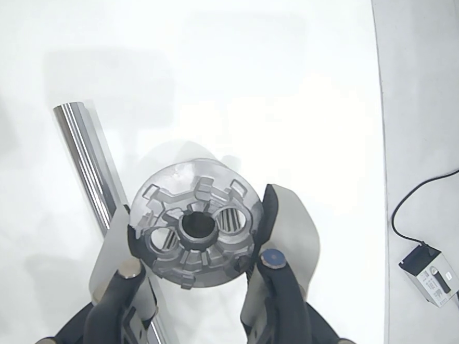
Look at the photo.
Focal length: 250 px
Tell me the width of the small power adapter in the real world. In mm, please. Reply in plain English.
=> That'd be about 135 mm.
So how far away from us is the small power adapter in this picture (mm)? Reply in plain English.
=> Close to 830 mm.
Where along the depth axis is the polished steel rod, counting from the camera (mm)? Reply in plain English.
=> Roughly 140 mm from the viewpoint.
